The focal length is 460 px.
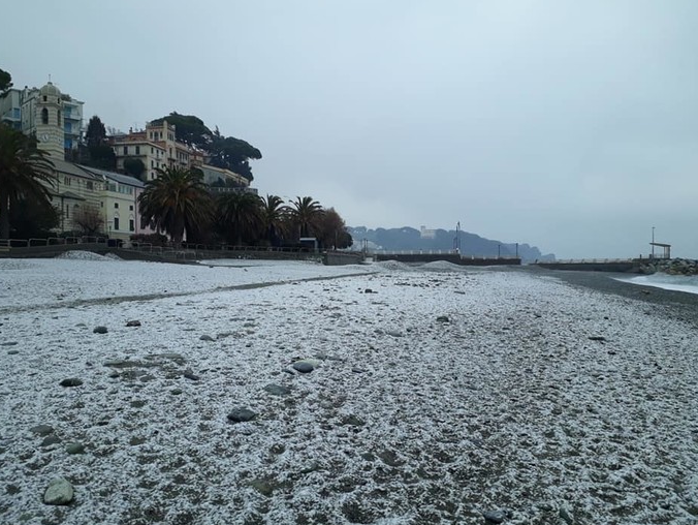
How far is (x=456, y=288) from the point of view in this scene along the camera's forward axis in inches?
660

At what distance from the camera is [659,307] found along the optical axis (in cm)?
1529

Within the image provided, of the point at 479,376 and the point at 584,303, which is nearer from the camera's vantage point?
the point at 479,376

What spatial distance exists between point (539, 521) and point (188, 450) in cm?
264

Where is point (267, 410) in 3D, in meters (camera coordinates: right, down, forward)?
(-0.78, 1.42, 4.41)

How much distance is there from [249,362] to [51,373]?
2107 mm

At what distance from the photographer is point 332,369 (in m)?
5.68

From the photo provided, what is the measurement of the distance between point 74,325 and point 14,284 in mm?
7616

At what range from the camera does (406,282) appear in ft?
63.5

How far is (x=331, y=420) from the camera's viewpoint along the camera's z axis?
4330 mm

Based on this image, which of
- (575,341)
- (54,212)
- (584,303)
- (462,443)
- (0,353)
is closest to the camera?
(462,443)

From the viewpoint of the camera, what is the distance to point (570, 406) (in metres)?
5.00

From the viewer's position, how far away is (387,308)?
403 inches

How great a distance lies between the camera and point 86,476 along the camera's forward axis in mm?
3242

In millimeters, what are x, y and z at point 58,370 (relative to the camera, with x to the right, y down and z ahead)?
(-3179, 1182, 5041)

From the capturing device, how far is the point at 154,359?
5.60 m

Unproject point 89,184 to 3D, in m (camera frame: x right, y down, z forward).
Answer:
(-43.22, -12.95, 76.74)

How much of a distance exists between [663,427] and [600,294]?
16800 millimetres

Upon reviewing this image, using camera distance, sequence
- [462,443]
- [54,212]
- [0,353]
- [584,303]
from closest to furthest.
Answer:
[462,443] → [0,353] → [584,303] → [54,212]

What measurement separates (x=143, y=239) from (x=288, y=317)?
57.7 m

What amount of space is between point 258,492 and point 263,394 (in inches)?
62.5

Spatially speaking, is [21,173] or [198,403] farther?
[21,173]

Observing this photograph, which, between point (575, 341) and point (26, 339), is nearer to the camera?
point (26, 339)
